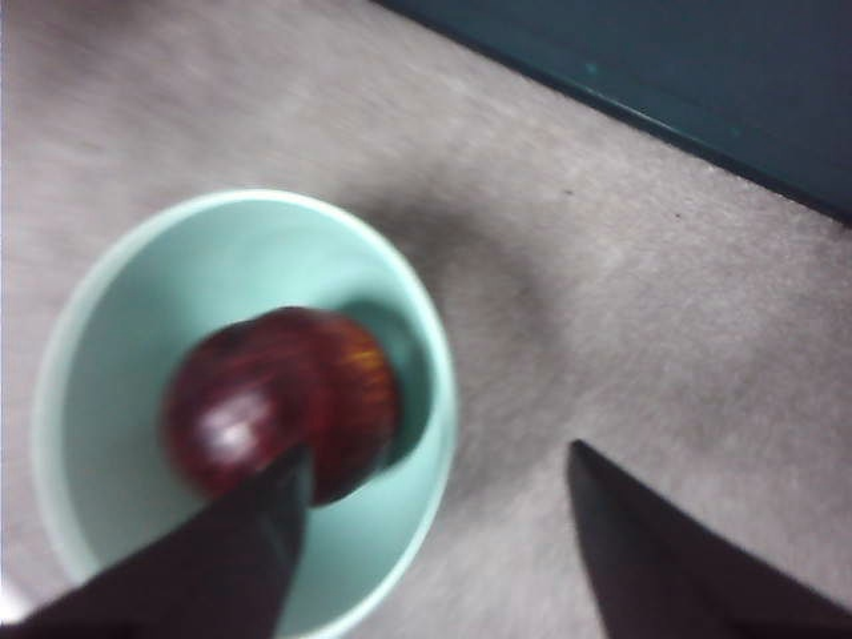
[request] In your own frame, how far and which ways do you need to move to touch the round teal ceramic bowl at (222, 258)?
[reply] You'd move 7cm to the left, 2cm up and 8cm forward.
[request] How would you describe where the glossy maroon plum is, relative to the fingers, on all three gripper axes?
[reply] 4cm to the left, 0cm up and 3cm forward, gripper frame.
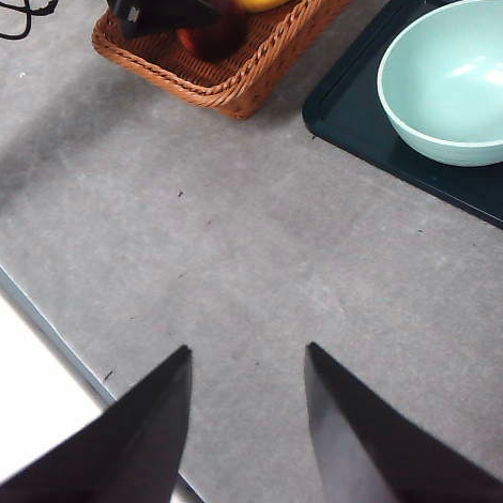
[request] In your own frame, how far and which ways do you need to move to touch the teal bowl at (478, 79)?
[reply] You'd move 17cm to the right, 6cm up and 27cm forward.
